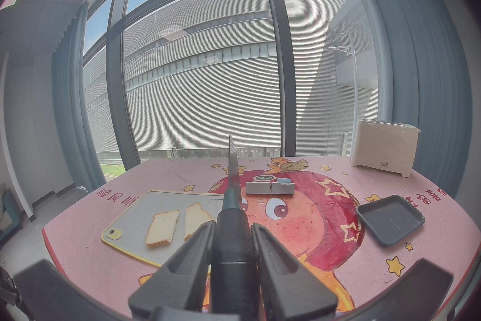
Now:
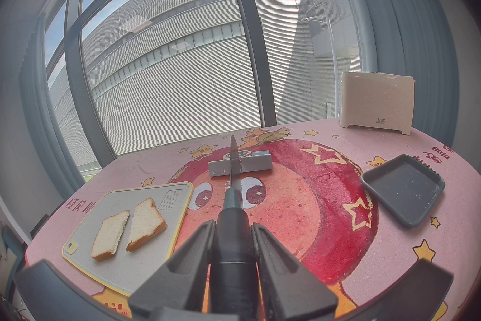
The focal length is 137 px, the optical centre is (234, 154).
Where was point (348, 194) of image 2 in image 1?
[345, 219]
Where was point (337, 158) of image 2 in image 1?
[342, 192]
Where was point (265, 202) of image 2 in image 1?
[287, 217]
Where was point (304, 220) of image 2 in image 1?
[313, 231]
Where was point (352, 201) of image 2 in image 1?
[347, 224]
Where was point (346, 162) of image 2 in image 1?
[348, 196]
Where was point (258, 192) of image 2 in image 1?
[282, 210]
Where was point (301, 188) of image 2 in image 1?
[313, 211]
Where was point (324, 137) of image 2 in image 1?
[335, 173]
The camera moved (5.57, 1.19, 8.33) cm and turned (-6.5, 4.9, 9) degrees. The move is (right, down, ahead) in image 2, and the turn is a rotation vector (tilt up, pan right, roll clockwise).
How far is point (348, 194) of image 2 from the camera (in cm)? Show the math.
Match in image 1: (345, 219)
Lens distortion: too large to triangulate
Depth by eye ≈ 14.7 cm
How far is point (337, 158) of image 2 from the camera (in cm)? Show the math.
Match in image 1: (342, 192)
Lens distortion: too large to triangulate
Depth by eye ≈ 22.0 cm
